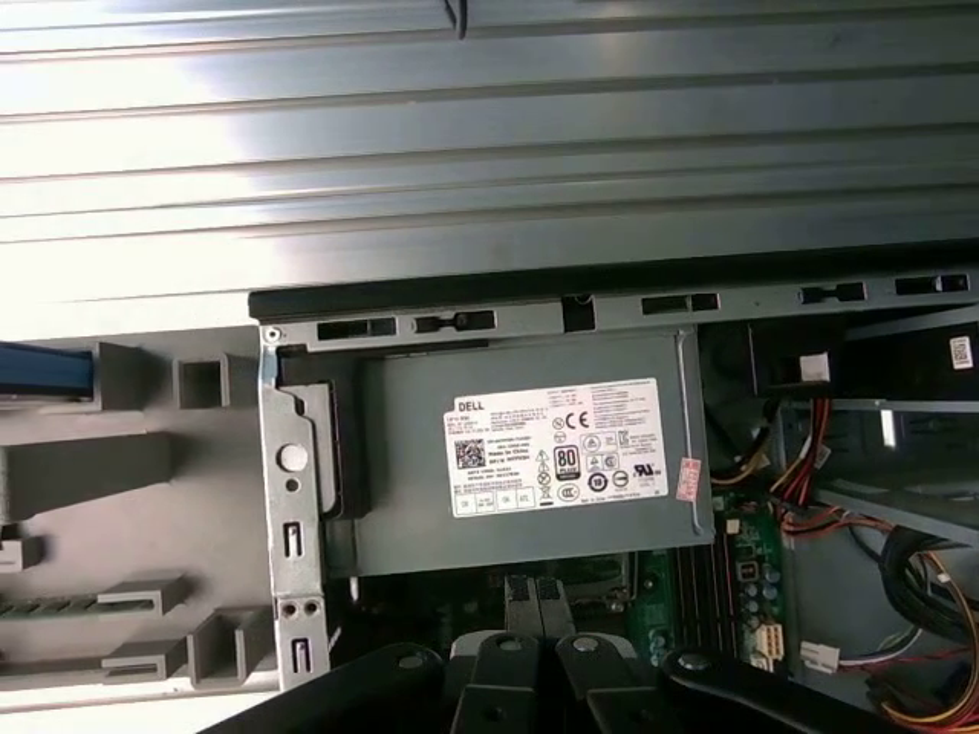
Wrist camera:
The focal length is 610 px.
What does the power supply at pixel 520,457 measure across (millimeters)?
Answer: 77 millimeters.
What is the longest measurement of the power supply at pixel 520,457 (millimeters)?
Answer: 121 millimeters.
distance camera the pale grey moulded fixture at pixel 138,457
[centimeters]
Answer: 32.8 centimeters.
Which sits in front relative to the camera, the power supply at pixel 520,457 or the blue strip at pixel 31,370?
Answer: The power supply.
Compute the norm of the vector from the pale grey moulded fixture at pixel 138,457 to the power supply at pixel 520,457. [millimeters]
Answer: 233 millimeters.
